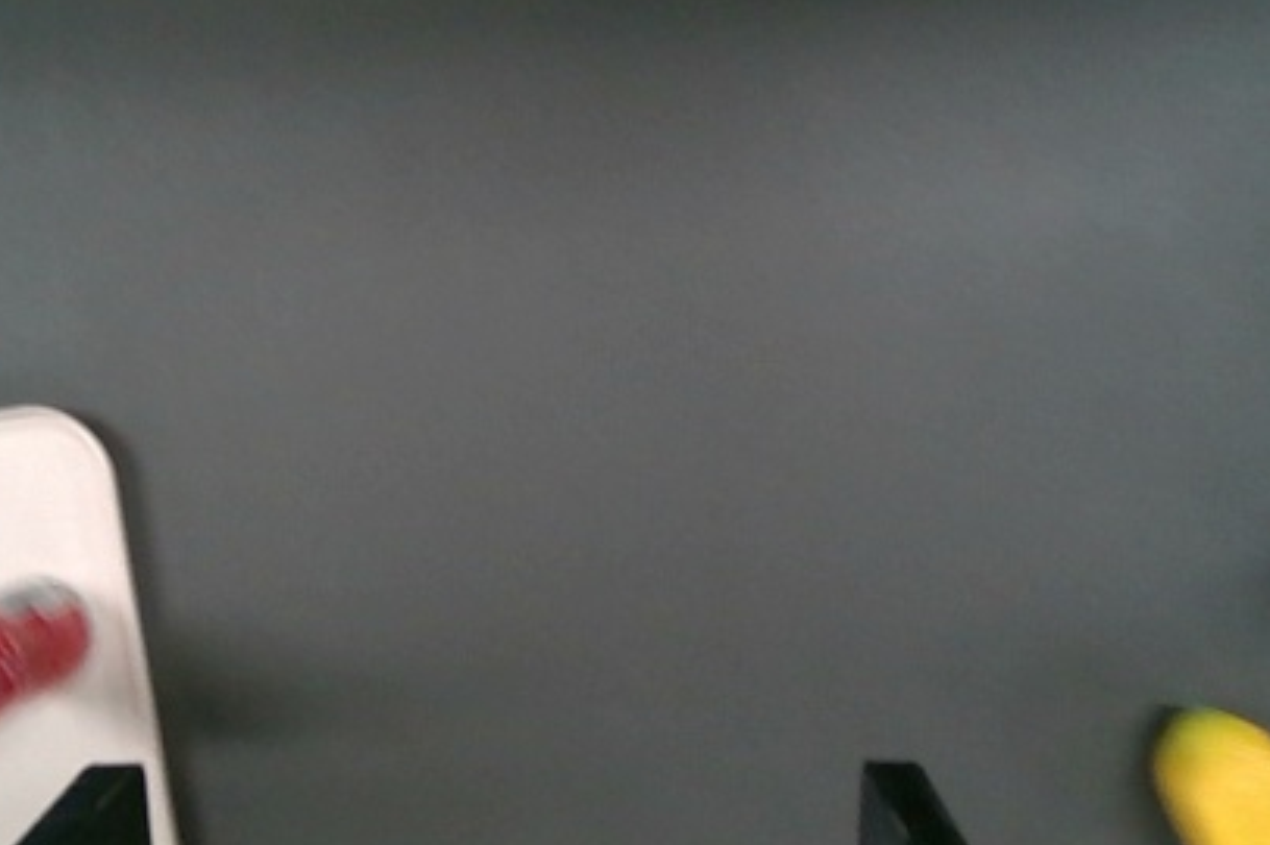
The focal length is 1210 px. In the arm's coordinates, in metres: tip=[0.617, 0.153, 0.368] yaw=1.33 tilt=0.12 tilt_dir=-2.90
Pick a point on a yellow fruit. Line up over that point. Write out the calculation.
Yellow fruit: pixel (1243, 809)
Where the gripper would land: (601, 471)
Error right in the picture ≈ 0.257 m
Error up in the picture ≈ -0.136 m
Picture right, in the arm's axes = (cos(yaw), sin(yaw)) = (cos(1.33), sin(1.33)) = (0.238, 0.971)
Picture up, in the arm's axes = (-sin(yaw), cos(yaw)) = (-0.971, 0.238)
Move = error right × picture right + error up × picture up = 0.257 × (0.238, 0.971) + (-0.136) × (-0.971, 0.238) = (0.193, 0.217) m
New position = tip + move = (0.617, 0.153) + (0.193, 0.217) = (0.810, 0.370) m
Length of the move = √(0.193² + 0.217²) = 0.290 m
Lined up to begin with (within 0.02 m)? 0.290 ≥ 0.02, so no
